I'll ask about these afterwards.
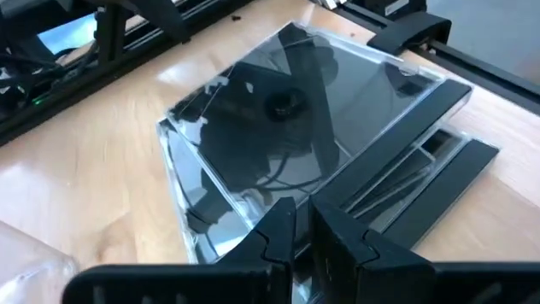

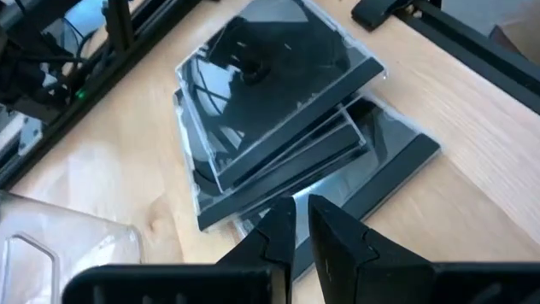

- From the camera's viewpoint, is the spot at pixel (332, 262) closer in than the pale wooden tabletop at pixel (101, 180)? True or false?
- True.
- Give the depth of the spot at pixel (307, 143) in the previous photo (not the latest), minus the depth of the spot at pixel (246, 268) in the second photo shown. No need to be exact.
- 128 millimeters.
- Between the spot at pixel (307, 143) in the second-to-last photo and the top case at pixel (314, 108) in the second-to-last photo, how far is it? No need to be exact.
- 28 millimeters.
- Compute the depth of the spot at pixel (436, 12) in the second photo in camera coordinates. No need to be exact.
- 183 millimeters.
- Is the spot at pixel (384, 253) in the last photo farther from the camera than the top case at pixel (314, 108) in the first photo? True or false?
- False.
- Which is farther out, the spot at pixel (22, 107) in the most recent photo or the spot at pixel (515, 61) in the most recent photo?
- The spot at pixel (22, 107) in the most recent photo.
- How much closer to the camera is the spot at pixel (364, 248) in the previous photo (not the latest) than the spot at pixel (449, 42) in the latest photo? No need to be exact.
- 107 millimeters.
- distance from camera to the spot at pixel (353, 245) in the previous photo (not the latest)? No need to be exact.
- 66 millimeters.
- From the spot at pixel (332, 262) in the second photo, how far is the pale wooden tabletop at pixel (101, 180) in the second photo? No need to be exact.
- 316 millimeters.
